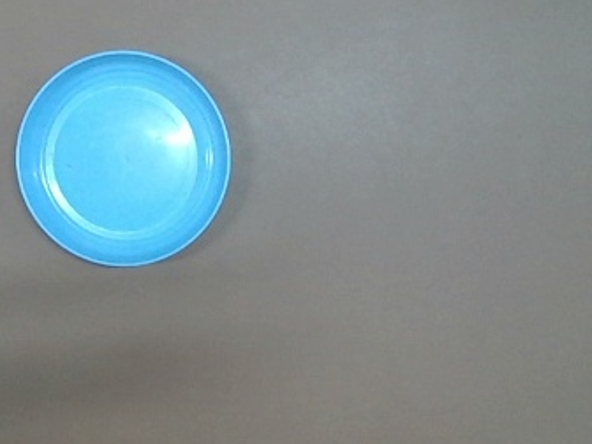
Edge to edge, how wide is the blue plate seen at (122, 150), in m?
About 0.197 m.
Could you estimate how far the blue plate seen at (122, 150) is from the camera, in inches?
That's 25.2 in.
